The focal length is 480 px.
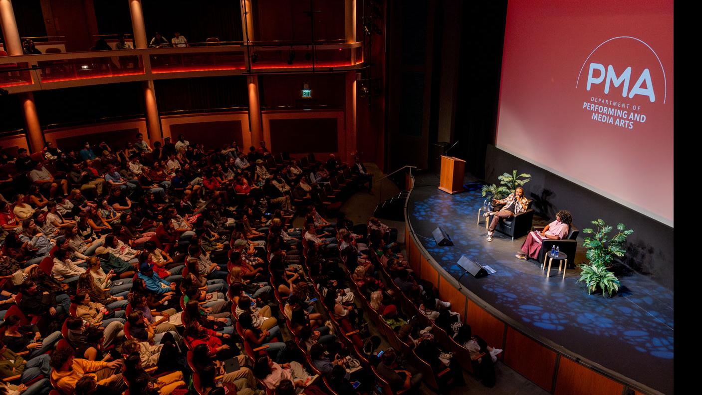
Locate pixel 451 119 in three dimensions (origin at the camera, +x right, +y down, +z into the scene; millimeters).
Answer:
(2606, -2019, 12508)

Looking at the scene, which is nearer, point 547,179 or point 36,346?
point 36,346

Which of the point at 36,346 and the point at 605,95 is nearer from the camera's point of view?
the point at 36,346

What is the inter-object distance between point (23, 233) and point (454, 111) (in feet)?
31.6

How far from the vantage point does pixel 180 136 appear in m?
13.7

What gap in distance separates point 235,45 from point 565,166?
10.1m

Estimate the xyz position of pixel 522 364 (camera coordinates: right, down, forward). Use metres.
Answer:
(2.19, 2.14, 6.18)

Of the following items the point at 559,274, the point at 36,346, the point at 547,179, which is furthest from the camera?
the point at 547,179

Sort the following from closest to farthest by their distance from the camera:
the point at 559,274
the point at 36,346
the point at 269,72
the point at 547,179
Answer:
the point at 36,346 → the point at 559,274 → the point at 547,179 → the point at 269,72

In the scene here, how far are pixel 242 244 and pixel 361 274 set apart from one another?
231 cm

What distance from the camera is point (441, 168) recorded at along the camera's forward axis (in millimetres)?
11156

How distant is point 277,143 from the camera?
16438 mm

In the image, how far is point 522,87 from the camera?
1016cm

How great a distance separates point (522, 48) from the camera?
395 inches

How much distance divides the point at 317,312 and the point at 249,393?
1.75 m

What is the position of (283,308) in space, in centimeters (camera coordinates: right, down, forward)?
(-94, 155, 677)

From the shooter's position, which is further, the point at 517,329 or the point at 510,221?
the point at 510,221

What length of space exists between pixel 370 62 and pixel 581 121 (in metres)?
7.77

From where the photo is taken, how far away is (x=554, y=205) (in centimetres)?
935

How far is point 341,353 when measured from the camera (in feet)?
19.5

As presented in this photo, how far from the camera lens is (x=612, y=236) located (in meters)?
7.78

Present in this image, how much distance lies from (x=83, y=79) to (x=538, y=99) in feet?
36.5

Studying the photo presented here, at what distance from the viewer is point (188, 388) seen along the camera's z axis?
540cm
